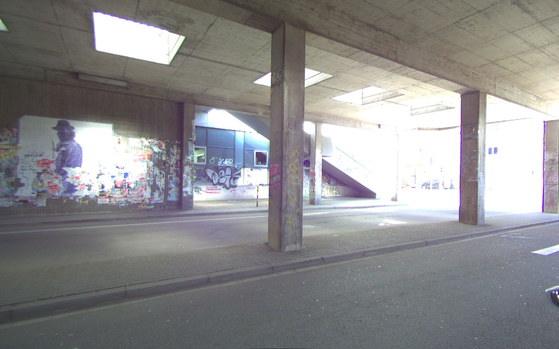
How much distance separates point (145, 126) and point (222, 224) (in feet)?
19.2

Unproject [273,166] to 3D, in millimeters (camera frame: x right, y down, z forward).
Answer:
(-158, -187, 5425)

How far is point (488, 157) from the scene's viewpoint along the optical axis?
142 ft

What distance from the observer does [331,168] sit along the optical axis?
2001 centimetres

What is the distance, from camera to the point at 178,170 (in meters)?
12.3

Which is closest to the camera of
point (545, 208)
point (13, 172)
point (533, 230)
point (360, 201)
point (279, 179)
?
point (279, 179)

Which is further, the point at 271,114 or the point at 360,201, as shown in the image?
the point at 360,201

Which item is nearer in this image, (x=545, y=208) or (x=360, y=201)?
(x=545, y=208)

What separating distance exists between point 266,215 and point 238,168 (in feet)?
40.2

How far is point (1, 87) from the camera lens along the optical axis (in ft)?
30.8

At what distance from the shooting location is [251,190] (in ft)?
58.8

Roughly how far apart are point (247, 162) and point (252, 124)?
9.13ft

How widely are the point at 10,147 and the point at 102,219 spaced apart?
3727 millimetres

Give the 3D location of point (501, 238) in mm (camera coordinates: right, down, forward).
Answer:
(5544, 1492, 7242)

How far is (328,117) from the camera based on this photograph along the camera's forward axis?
1640 cm

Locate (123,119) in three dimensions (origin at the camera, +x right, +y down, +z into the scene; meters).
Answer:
(-6.18, -2.14, 11.20)

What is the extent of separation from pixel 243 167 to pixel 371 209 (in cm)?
805

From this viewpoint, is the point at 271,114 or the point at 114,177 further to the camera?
the point at 114,177

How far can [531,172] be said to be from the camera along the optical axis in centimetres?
3948

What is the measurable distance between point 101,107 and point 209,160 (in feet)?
21.4

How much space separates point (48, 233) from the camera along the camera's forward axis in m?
7.12

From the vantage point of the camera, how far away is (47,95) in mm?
10008

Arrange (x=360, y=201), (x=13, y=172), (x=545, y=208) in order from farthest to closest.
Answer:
1. (x=360, y=201)
2. (x=545, y=208)
3. (x=13, y=172)
